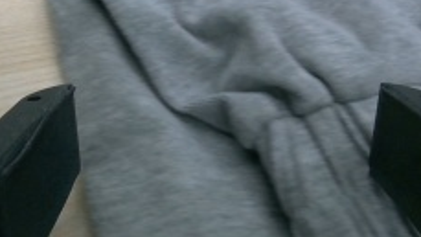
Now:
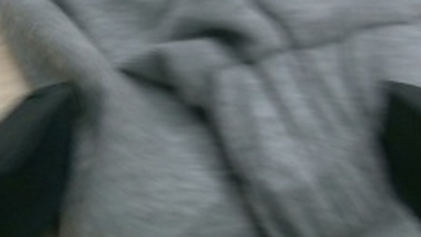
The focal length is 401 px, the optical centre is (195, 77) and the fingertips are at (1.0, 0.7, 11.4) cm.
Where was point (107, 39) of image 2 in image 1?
[171, 88]
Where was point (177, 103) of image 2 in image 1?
[234, 146]
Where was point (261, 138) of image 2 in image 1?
[306, 182]
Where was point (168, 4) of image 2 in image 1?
[226, 60]
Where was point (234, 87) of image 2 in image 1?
[285, 135]
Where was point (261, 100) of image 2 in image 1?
[308, 148]
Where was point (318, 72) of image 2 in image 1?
[360, 123]
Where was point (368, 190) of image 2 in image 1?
[405, 236]
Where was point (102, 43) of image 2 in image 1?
[166, 91]
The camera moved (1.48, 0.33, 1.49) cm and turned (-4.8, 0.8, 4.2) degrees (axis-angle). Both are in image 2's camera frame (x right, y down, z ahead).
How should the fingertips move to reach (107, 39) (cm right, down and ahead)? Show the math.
In image 1: (171, 88)
Lens distortion: small
Corrected for the turn = (171, 88) rotated by (4.8, -0.8, -4.2) degrees = (165, 56)
Shift in x = 165 − 107 = 58 px
Pixels from centre = 165 − 195 = -30 px
Depth = (focal length × move right − pixels from centre × move ahead) / shift = (401 × 1.48 − (-30) × 1.49) / 58 = (593.48 − (-44.7)) / 58 = 638.18 / 58 = 11.0 cm
Right of the camera = (x − centre x) × depth / focal length = (107 − 195) × 11.0 / 401 = -2.4 cm
Down from the camera = (y − centre y) × depth / focal length = (39 − 77) × 11.0 / 401 = -1.0 cm
From the fingertips = (right, down, depth) − fingertips = (-2.4, -1.0, 11.0) − (1.0, 0.7, 11.4) = (-3.4, -1.7, -0.4) cm
If I closed now, would that point be between the fingertips? no
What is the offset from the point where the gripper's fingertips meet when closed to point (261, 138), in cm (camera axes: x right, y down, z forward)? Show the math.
In image 1: (306, 182)
Lens distortion: small
Corrected for the turn = (306, 182) rotated by (4.8, -0.8, -4.2) degrees = (304, 139)
Shift in x = 304 − 261 = 43 px
Pixels from centre = 304 − 195 = 109 px
Depth = (focal length × move right − pixels from centre × move ahead) / shift = (401 × 1.48 − 109 × 1.49) / 43 = (593.48 − 162.41) / 43 = 431.07 / 43 = 10.0 cm
Right of the camera = (x − centre x) × depth / focal length = (261 − 195) × 10.0 / 401 = 1.6 cm
Down from the camera = (y − centre y) × depth / focal length = (138 − 77) × 10.0 / 401 = 1.5 cm
From the fingertips = (right, down, depth) − fingertips = (1.6, 1.5, 10.0) − (1.0, 0.7, 11.4) = (0.6, 0.8, -1.4) cm
If I closed now, would that point be between the fingertips? yes
